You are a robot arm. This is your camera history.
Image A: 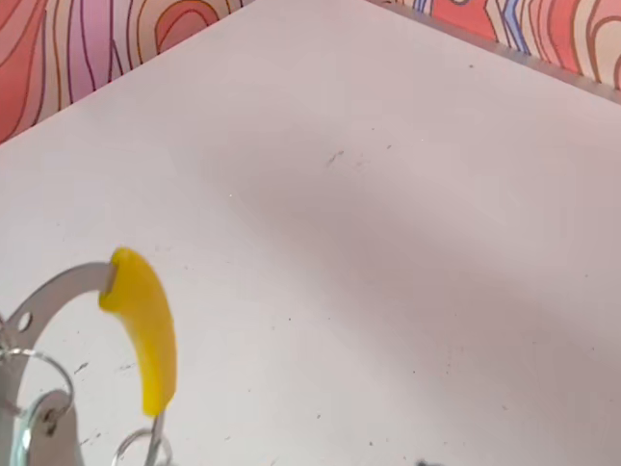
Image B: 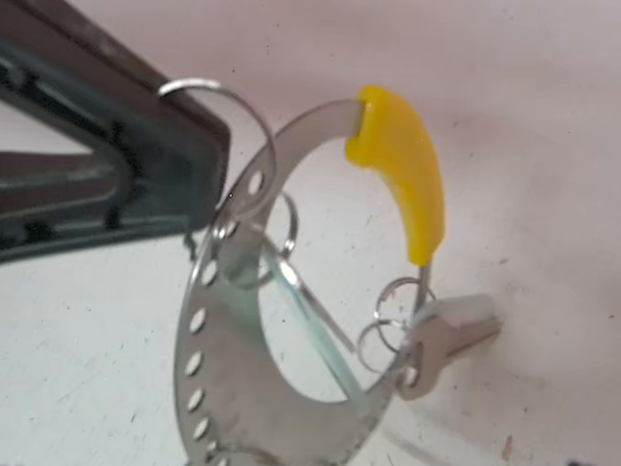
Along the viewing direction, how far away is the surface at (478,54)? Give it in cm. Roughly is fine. 30 cm
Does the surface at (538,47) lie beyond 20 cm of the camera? Yes
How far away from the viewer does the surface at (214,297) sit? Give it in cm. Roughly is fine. 11 cm
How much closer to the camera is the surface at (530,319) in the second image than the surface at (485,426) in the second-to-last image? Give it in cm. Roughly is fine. 16 cm
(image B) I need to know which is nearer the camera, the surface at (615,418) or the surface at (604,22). The surface at (615,418)
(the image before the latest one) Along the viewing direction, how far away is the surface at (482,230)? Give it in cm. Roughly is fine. 50 cm
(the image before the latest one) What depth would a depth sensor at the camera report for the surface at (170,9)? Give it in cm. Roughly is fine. 79 cm
